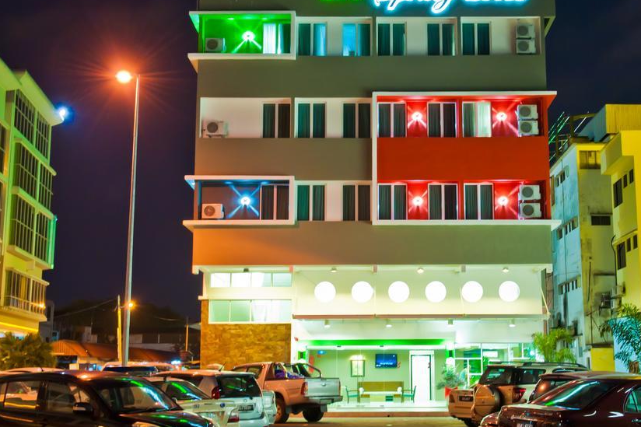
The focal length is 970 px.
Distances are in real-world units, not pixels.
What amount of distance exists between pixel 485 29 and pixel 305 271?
1392cm

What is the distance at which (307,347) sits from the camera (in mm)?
44215

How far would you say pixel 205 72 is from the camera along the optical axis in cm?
4449

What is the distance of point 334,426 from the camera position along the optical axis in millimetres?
29484

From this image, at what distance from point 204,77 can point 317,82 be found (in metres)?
5.16

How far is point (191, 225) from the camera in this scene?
1705 inches

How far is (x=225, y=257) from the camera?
43.0 metres

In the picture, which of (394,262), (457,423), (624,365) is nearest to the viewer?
(457,423)

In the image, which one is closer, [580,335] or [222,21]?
[222,21]

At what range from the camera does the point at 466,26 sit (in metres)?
44.6

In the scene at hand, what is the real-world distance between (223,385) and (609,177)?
4945 centimetres

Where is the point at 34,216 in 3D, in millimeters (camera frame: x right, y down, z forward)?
(-19449, 186, 67736)

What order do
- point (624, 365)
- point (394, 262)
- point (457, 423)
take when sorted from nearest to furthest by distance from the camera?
point (457, 423)
point (394, 262)
point (624, 365)

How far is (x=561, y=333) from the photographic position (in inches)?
2495

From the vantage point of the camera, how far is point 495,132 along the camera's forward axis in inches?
1711

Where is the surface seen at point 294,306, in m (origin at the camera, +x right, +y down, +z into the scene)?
(-1.13, 4.09, 43.00)

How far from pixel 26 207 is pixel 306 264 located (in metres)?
29.3

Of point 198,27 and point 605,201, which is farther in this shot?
point 605,201

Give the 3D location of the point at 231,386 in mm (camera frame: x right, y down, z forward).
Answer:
(-1928, 3755, 21469)

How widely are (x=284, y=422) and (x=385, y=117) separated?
56.9 ft

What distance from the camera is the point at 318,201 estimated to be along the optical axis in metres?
43.6

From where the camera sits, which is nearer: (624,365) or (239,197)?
(239,197)

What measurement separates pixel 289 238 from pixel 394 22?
11.2 metres
